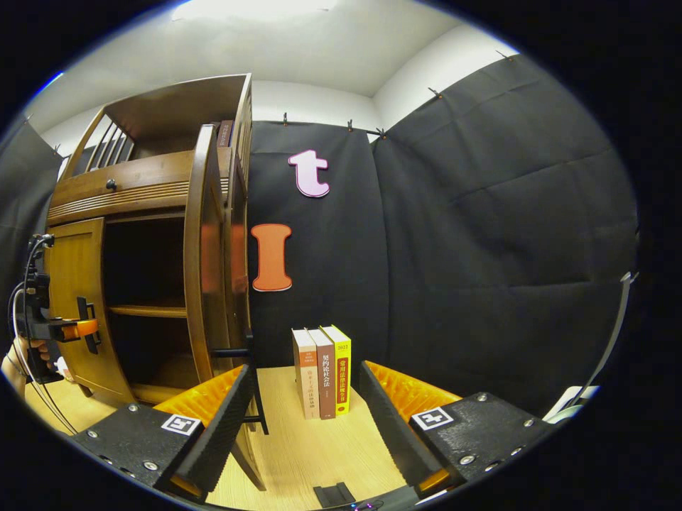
### What distance is the black cloth wall near (484, 234) from the camera at?
28.5 inches

### 90 inches: is pixel (304, 284) farther than that from the camera? Return a boolean.
false

### Which is at less depth: pixel (234, 214) or pixel (433, 302)?
pixel (234, 214)

### Compute the norm of the vector from pixel (308, 107) to the black cloth wall near (484, 234).
84.7 inches

### between pixel (308, 107) and pixel (323, 341) which is further from camera
pixel (308, 107)

### What distance separates pixel (174, 377) from the camera?
19.3 inches

